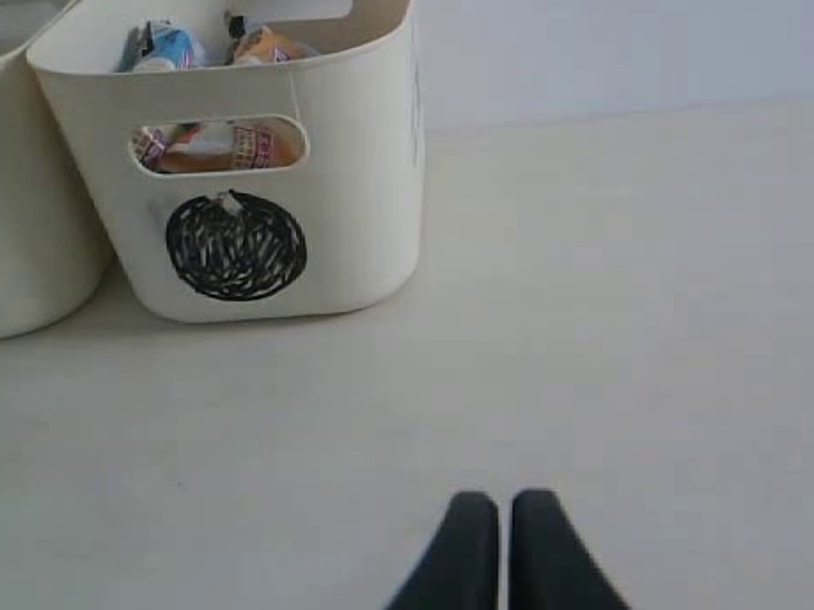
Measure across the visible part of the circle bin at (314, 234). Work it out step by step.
Real size ~ 16.6 cm
Edges: (69, 144), (419, 119)
Size in pixels = sqrt((419 - 69)**2 + (144 - 119)**2) = 351 px
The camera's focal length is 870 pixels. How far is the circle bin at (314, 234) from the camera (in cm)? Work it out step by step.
Depth = focal length * real size / size in pixels = 870 * 16.6 / 351 = 41.1 cm
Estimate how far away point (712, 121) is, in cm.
66.0
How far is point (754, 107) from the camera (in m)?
0.677
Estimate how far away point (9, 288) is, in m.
0.452
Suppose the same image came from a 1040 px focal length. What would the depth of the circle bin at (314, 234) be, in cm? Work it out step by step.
Depth = focal length * real size / size in pixels = 1040 * 16.6 / 351 = 49.2 cm
